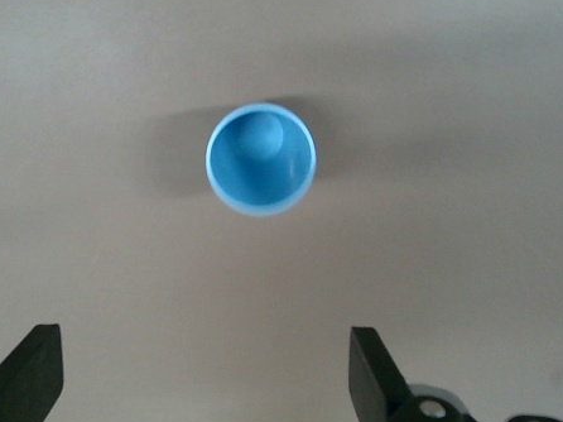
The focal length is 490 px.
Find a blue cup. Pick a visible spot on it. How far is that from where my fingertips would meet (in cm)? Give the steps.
Where the fingertips would meet: at (205, 356), depth ≈ 16.4 cm
Blue cup: at (261, 152), depth ≈ 44.8 cm
Ahead = object depth − fingertip depth = 44.8 − 16.4 = 28.4 cm
Right of the fingertips ≈ 3.4 cm
Down from the fingertips ≈ -7.9 cm
Distance = √(ahead² + right² + down²) = √(28.4² + 3.4² + (-7.9)²) = 29.7 cm
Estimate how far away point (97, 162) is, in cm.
45.2
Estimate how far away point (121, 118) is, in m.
0.443
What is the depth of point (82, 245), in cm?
47.2
